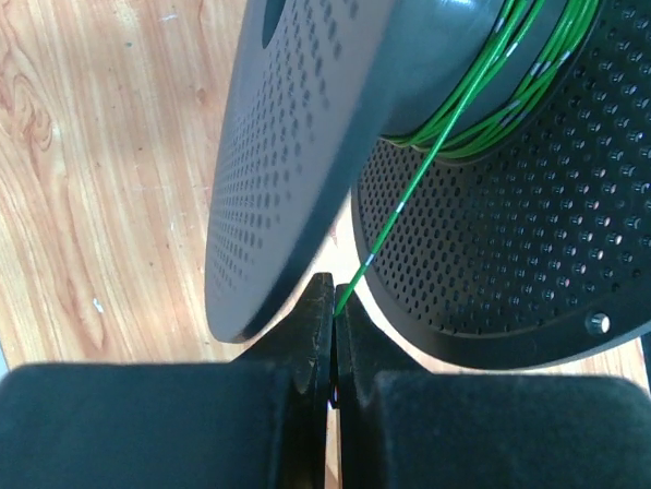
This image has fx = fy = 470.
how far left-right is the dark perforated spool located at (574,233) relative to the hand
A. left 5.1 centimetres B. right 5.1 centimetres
B

